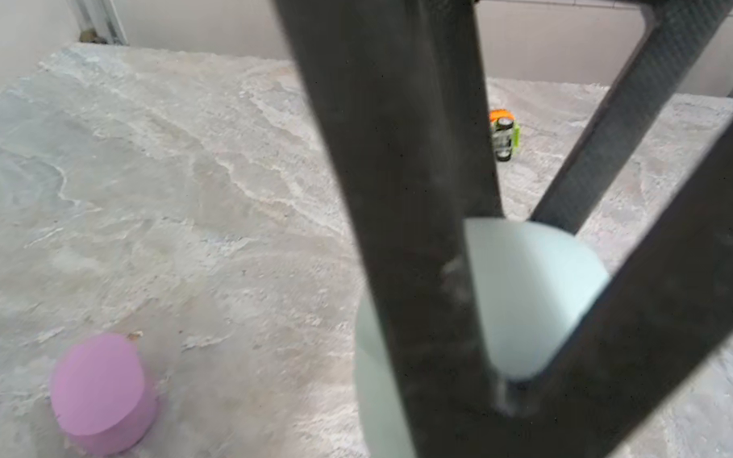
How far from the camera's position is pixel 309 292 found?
0.347 m

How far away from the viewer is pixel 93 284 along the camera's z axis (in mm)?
382

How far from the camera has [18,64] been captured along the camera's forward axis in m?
0.627

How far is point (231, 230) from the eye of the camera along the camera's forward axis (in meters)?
0.405

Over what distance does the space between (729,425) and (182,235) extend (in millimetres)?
357

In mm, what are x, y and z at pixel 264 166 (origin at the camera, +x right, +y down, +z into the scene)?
(-81, -47, 459)

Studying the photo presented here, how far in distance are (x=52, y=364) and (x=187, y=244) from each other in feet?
0.343

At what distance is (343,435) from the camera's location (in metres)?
0.264

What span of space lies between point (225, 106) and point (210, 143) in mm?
63

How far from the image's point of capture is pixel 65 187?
0.468 m

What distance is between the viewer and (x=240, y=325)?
33.5 cm

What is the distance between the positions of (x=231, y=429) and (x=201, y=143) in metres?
0.284

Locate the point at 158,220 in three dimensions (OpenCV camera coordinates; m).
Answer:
(-0.150, -0.005, 0.422)

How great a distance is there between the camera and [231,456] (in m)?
0.262

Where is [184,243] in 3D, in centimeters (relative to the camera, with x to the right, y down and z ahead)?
(-12.5, 1.0, 40.0)

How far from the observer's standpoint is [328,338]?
0.309m

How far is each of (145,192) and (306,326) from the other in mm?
206

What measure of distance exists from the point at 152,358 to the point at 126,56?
1.412ft
